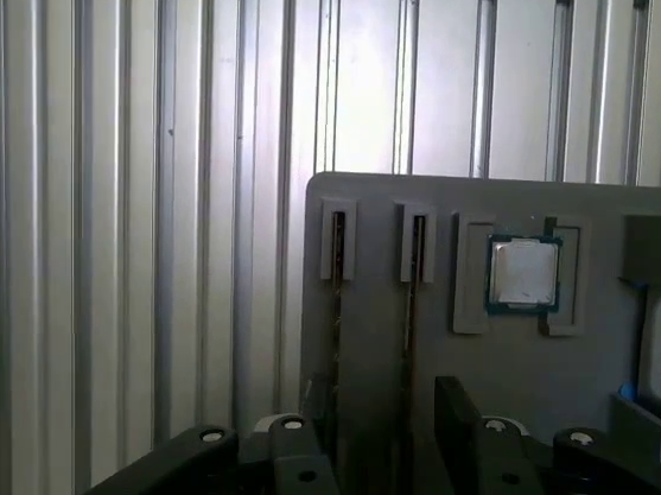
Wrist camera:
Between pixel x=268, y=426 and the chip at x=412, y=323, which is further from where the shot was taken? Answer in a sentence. The chip at x=412, y=323 is more distant.
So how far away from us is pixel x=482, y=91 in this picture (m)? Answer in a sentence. It's about 0.231 m away.
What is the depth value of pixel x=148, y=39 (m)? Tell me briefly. Depth: 0.231 m.
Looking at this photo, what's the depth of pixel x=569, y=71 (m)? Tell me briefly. Estimated at 0.230 m.
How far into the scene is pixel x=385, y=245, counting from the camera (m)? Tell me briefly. 0.226 m, roughly.
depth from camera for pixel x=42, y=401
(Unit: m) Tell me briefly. Somewhere near 0.245 m.
